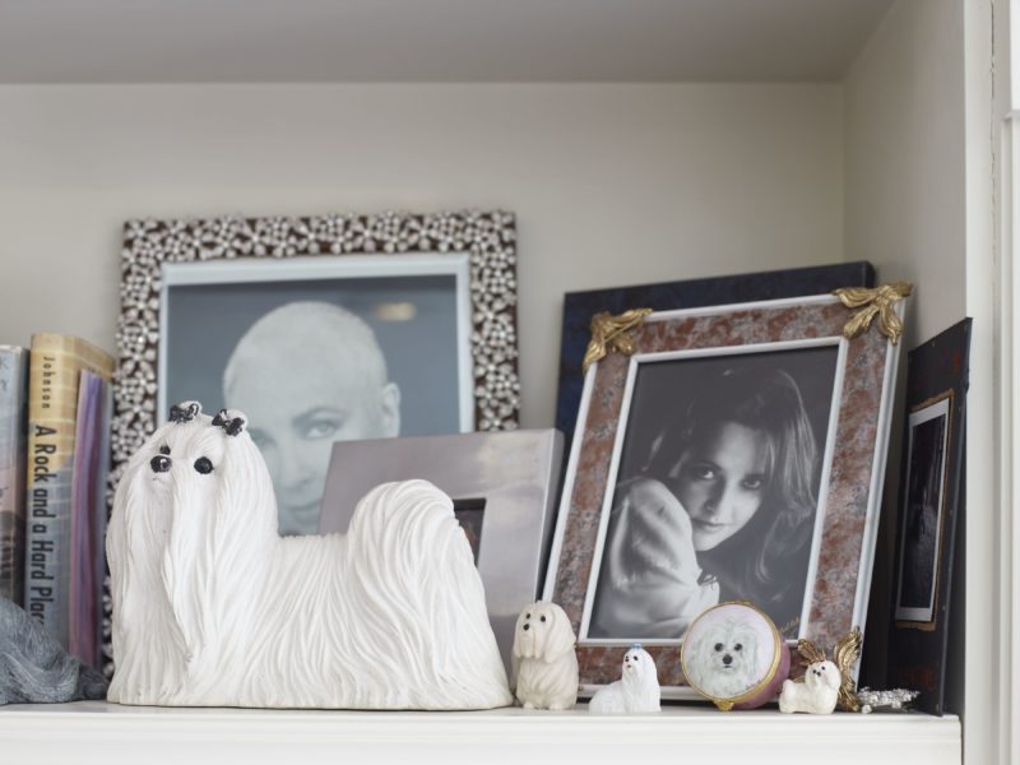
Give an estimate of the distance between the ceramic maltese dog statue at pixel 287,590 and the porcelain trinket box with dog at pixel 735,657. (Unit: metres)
roughly 0.26 m

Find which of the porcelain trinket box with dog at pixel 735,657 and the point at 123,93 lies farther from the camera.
the point at 123,93

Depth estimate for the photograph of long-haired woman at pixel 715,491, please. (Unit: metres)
roughly 1.29 m

